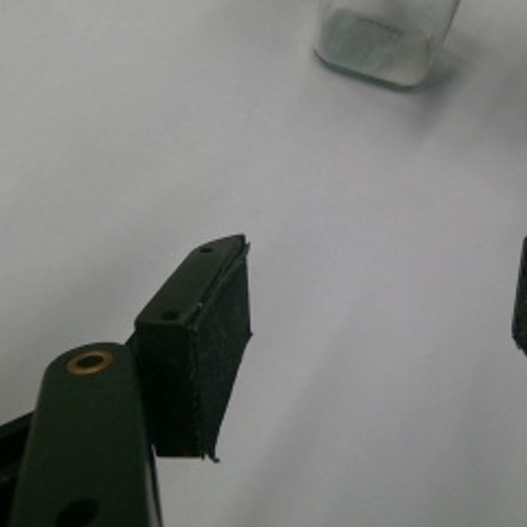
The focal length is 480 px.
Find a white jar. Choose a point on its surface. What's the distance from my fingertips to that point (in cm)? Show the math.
Where the fingertips would meet: at (378, 271), depth ≈ 11.2 cm
White jar: at (378, 38), depth ≈ 26.7 cm
Forward = object depth - fingertip depth = 26.7 - 11.2 = 15.5 cm
Right of the fingertips ≈ 1.4 cm
Down from the fingertips ≈ -12.8 cm
Distance = √(forward² + right² + down²) = √(15.5² + 1.4² + (-12.8)²) = 20.2 cm
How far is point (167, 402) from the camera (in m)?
0.072
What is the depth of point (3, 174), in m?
0.211
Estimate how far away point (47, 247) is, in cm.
19.9
